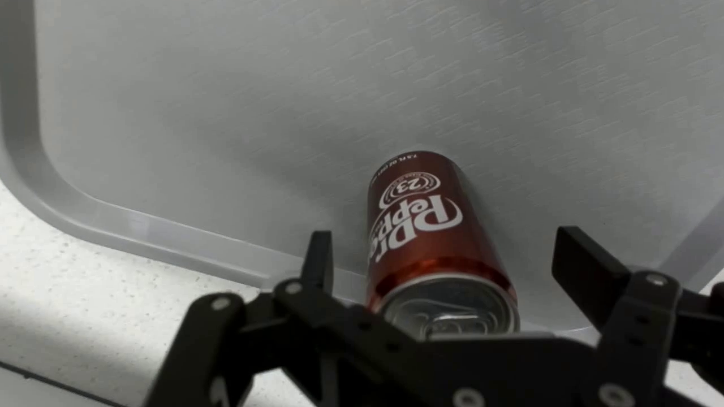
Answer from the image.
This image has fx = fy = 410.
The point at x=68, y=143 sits 0.230 m from the camera.
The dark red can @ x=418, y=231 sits 0.158 m from the camera.
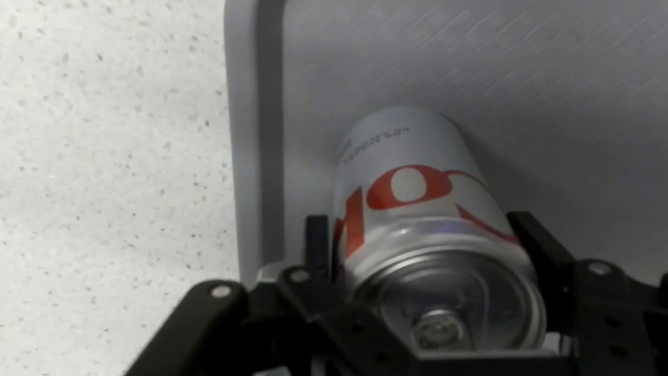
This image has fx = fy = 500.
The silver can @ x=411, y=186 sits 0.149 m from the camera.
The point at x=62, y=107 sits 0.213 m from the camera.
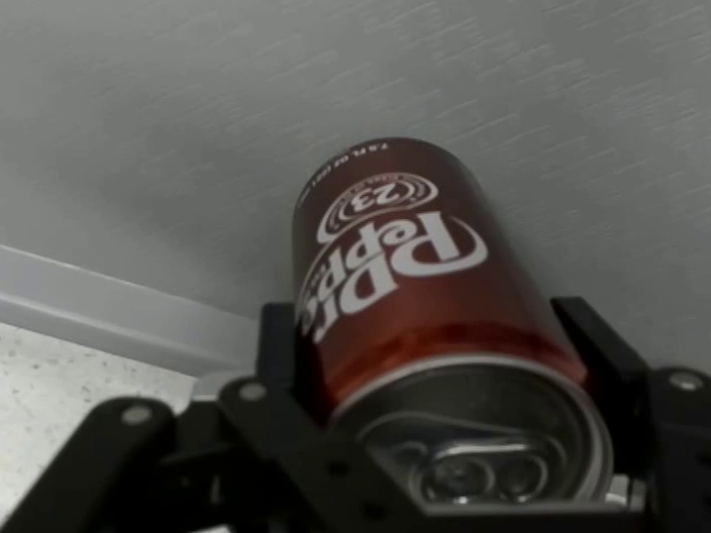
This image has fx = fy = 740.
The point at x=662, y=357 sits 0.280 m from the camera.
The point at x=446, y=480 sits 0.137 m from the camera.
